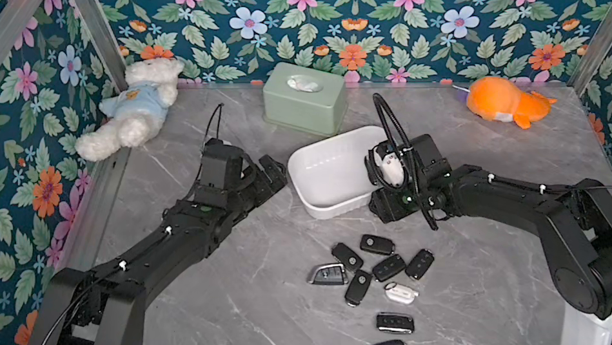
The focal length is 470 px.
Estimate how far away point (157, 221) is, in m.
0.98
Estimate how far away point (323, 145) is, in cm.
103.6
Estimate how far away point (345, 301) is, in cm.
87.6
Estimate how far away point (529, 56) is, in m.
1.20
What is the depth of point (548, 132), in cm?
113.7
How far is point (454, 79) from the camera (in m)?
1.25
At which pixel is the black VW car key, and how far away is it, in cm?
(357, 288), 89.0 cm
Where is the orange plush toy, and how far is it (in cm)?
(493, 97), 110.1 cm
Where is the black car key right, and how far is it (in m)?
(418, 266), 0.906 m
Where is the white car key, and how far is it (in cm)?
(397, 291), 87.6 cm
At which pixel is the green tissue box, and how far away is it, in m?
(297, 98), 1.078 m
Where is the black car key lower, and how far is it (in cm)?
(397, 323), 83.6 cm
